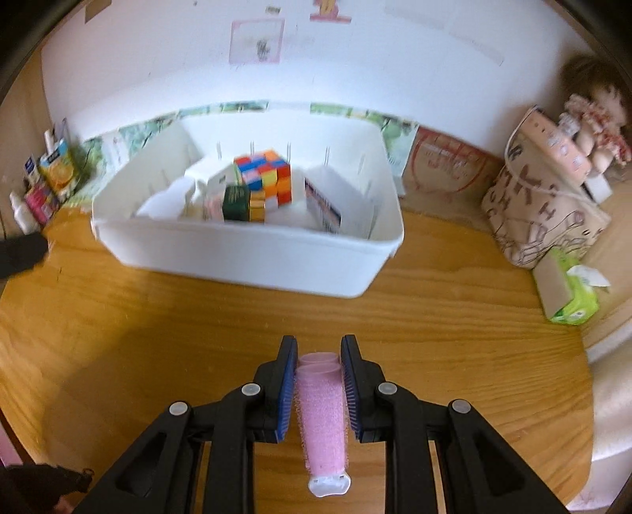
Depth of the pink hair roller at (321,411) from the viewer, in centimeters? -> 9.6 cm
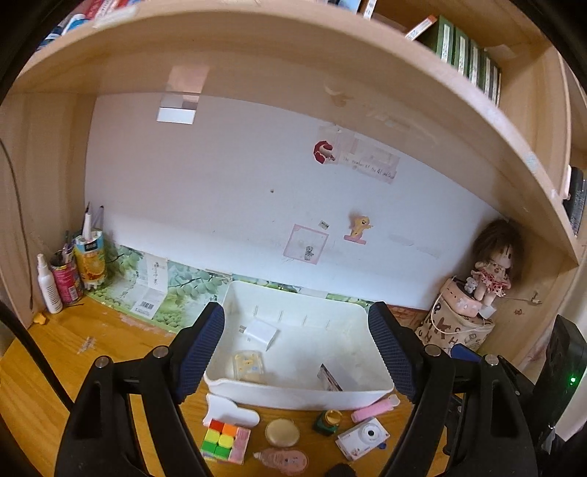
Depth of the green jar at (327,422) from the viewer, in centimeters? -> 26.5 cm
